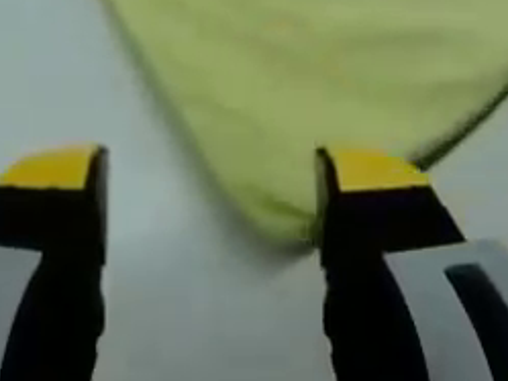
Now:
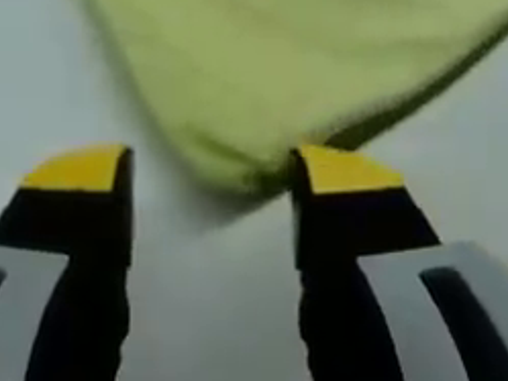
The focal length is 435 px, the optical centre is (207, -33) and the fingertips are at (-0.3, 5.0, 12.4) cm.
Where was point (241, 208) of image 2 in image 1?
[295, 256]
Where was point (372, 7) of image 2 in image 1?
[409, 46]
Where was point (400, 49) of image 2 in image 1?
[437, 88]
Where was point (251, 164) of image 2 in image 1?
[306, 217]
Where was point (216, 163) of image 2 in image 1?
[275, 219]
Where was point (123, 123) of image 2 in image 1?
[183, 182]
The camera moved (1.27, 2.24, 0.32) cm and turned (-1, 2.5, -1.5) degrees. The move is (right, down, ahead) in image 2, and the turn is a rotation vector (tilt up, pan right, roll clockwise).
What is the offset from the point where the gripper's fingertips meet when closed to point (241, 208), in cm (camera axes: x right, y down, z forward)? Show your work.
Same point in image 1: (295, 256)
Lens distortion: too large to triangulate
Depth by eye ≈ 13.3 cm
Right of the camera ≈ 1.2 cm
Down from the camera ≈ 8.3 cm
Offset = (right, down, depth) - fingertips = (1.2, 8.3, 13.3) - (-0.3, 5.0, 12.4) = (1.5, 3.3, 0.9) cm
Between the fingers? no
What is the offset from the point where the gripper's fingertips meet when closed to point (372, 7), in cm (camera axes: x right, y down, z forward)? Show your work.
Same point in image 1: (409, 46)
Lens distortion: too large to triangulate
Depth by eye ≈ 22.8 cm
Right of the camera ≈ 9.1 cm
Down from the camera ≈ 2.2 cm
Offset = (right, down, depth) - fingertips = (9.1, 2.2, 22.8) - (-0.3, 5.0, 12.4) = (9.4, -2.8, 10.4) cm
Between the fingers? no
